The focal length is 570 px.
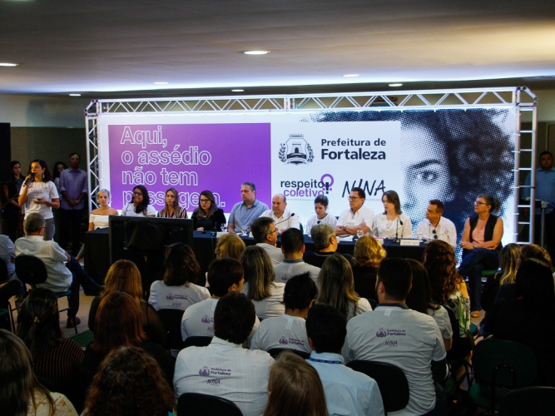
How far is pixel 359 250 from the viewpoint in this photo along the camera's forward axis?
4.29 meters

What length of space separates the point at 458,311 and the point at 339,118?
5179mm

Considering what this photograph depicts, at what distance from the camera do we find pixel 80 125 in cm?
1216

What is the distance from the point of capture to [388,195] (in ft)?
23.3

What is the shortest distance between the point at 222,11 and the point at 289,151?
17.1ft

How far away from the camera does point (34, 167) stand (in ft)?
28.1

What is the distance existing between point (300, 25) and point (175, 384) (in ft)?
8.89

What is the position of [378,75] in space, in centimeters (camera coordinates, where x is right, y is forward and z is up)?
(136, 774, 180)

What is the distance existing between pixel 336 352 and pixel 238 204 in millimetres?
5575

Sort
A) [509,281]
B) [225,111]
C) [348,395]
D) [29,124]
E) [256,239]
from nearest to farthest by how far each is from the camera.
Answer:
[348,395] → [509,281] → [256,239] → [225,111] → [29,124]

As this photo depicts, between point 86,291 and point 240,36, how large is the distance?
3.68m

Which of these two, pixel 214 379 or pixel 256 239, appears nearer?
pixel 214 379

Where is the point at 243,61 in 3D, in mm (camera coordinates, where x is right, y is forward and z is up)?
(-365, 6064, 1568)

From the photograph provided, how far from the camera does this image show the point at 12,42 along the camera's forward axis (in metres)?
4.66

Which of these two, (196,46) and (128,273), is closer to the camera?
(128,273)

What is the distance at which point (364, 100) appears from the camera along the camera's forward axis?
10602 millimetres

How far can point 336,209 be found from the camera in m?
8.51

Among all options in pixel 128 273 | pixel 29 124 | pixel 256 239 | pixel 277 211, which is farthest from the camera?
pixel 29 124

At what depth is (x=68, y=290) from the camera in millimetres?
5552

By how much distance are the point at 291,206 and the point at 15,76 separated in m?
4.27

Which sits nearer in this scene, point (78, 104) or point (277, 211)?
point (277, 211)

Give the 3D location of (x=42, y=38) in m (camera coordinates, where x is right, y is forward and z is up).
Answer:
(-1.87, 4.50, 1.35)

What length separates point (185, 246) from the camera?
12.8ft
